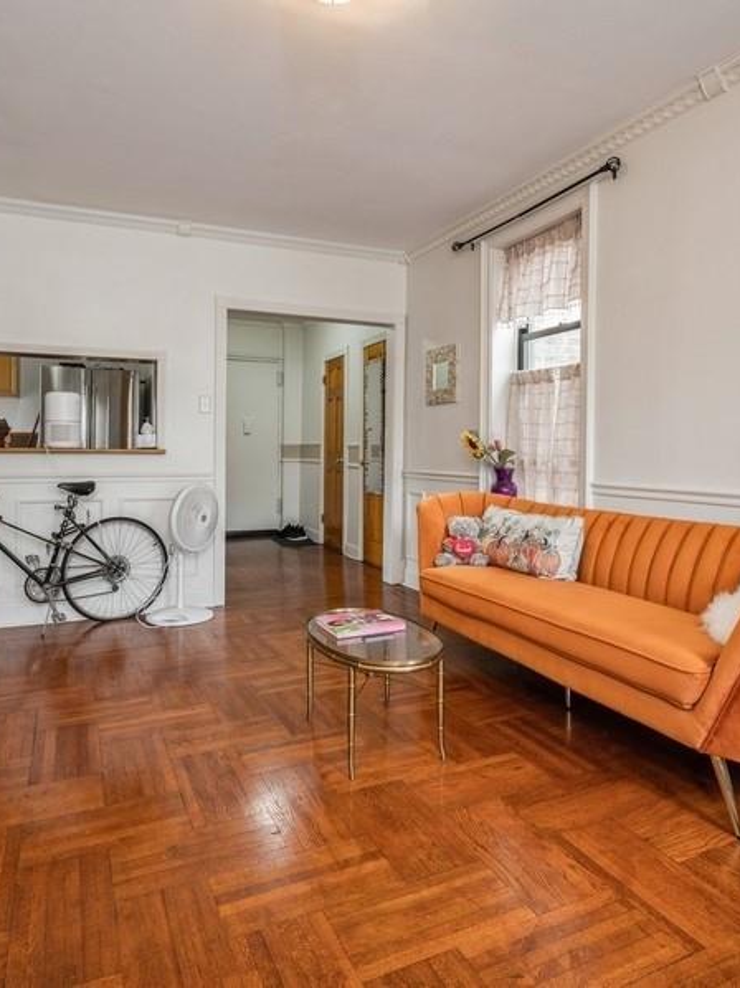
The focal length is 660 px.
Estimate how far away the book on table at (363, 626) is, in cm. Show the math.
Edges: (311, 626), (405, 621)
True size: about 35.2 cm
Apparent size = sqrt((405 - 311)^2 + (626 - 621)^2) = 94 px
Distance from the camera = focal length * true size / apparent size = 660 * 35.2 / 94 = 247.1 cm
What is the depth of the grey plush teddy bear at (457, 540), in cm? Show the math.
Edges: (434, 561), (487, 561)
True size: about 27.4 cm
Apparent size = 487 - 434 = 53 px
Distance from the camera = focal length * true size / apparent size = 660 * 27.4 / 53 = 341.2 cm
